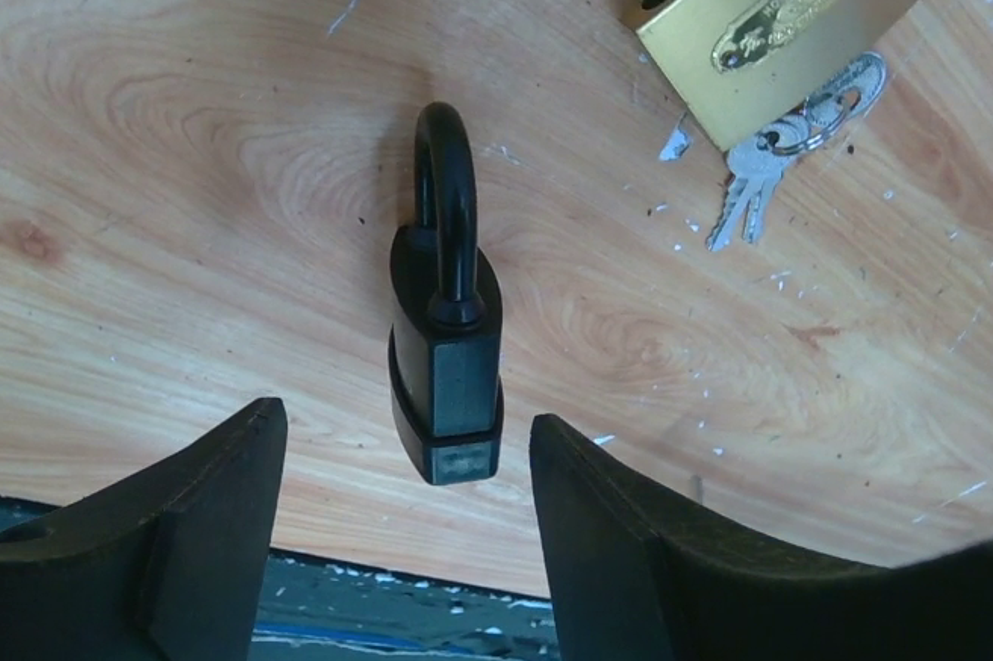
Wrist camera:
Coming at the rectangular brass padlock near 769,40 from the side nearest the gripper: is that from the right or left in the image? left
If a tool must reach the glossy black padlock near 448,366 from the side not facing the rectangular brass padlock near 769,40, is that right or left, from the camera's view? left
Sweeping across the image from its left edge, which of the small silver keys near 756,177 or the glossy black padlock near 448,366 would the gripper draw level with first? the glossy black padlock
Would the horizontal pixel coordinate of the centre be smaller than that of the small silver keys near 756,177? yes
